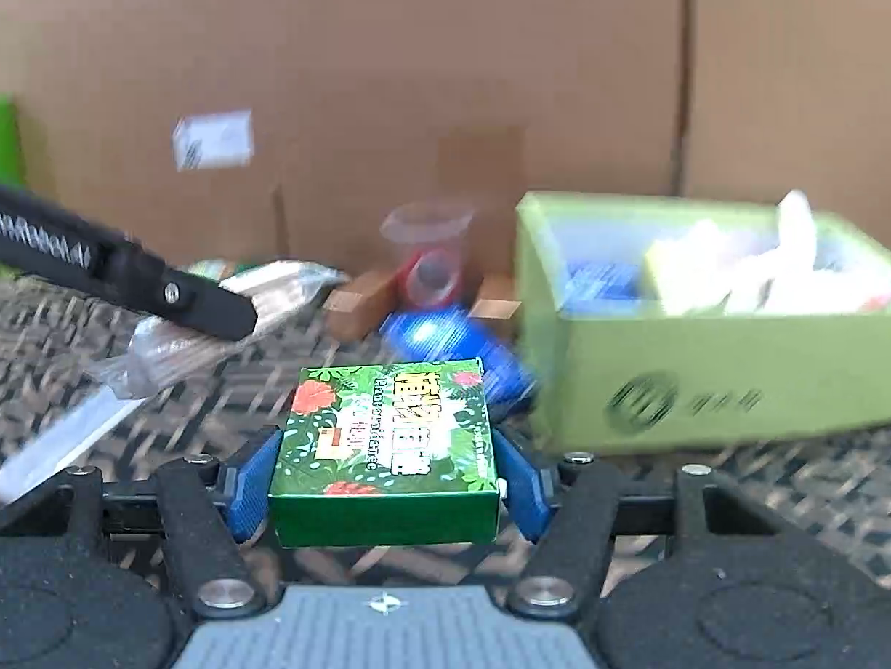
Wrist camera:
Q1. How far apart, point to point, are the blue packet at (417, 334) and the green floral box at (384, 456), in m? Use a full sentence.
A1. The blue packet at (417, 334) and the green floral box at (384, 456) sit about 0.244 meters from each other.

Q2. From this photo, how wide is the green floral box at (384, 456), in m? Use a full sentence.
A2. To fit around the green floral box at (384, 456), the fingers should spread 0.046 meters.

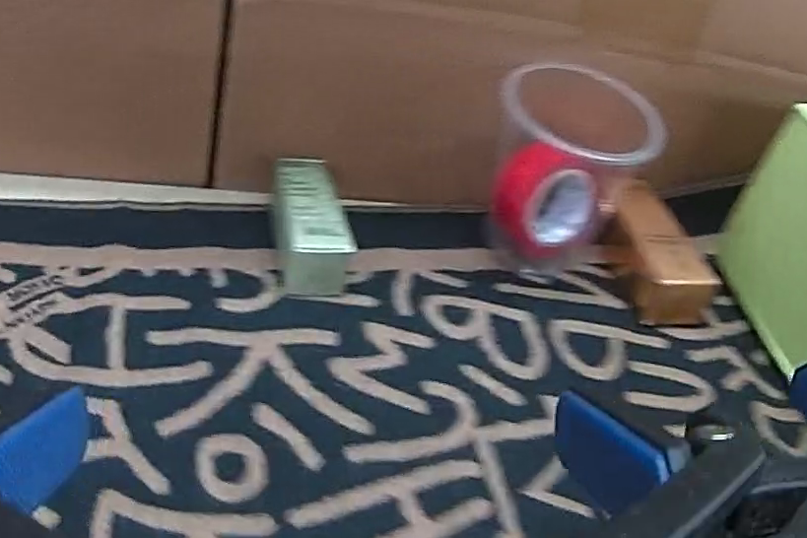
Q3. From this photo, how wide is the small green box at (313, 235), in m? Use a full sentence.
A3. To fit around the small green box at (313, 235), the fingers should spread 0.027 meters.

